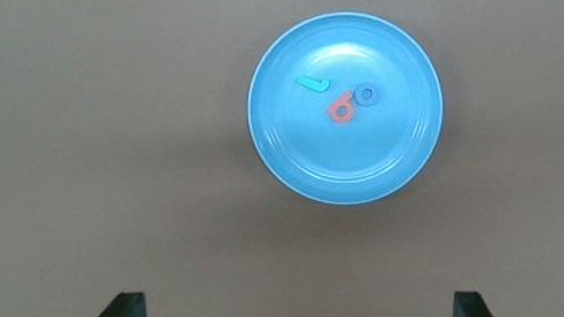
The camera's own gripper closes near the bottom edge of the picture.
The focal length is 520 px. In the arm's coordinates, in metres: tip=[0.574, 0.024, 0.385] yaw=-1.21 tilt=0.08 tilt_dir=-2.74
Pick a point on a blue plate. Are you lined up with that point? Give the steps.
Blue plate: pixel (347, 101)
Spot straight below the gripper: (323, 104)
Gap right in the image ≈ 0.025 m
Gap up in the image ≈ 0.003 m
Image right, in the arm's axes = (cos(yaw), sin(yaw)) = (cos(-1.21), sin(-1.21)) = (0.353, -0.936)
Image up, in the arm's axes = (-sin(yaw), cos(yaw)) = (0.936, 0.353)
Move = gap right · image right + gap up · image up = 0.025 · (0.353, -0.936) + 0.003 · (0.936, 0.353) = (0.012, -0.022) m
Target = tip + move = (0.574, 0.024) + (0.012, -0.022) = (0.586, 0.002) m
Length of the move = √(0.012² + (-0.022)²) = 0.025 m
Lined up (within 0.02 m)? 0.025 ≥ 0.02, so no
